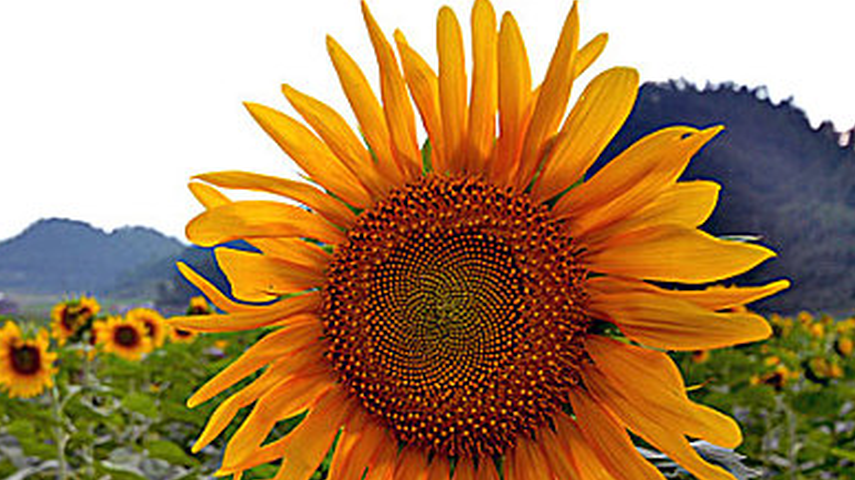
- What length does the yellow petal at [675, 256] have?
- Approximately 2.8 inches
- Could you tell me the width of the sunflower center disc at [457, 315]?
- Approximately 4.3 inches
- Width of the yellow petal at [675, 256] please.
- Approximately 0.8 inches
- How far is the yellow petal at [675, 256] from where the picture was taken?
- Approximately 16.4 inches
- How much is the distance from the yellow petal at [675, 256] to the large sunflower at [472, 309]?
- Approximately 3.4 inches
